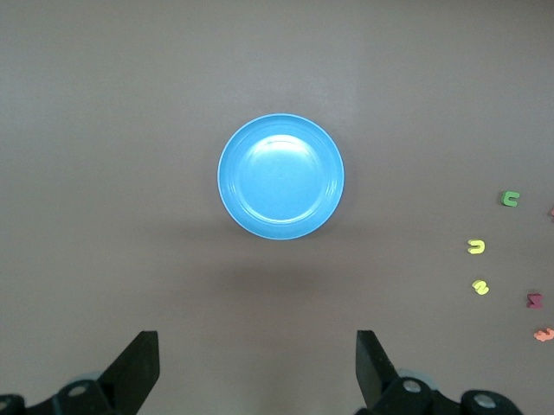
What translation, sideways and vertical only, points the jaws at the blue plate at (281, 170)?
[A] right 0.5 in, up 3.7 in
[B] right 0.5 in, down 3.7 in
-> A
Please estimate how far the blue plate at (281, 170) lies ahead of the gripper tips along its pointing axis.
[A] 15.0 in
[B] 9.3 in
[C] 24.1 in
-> A
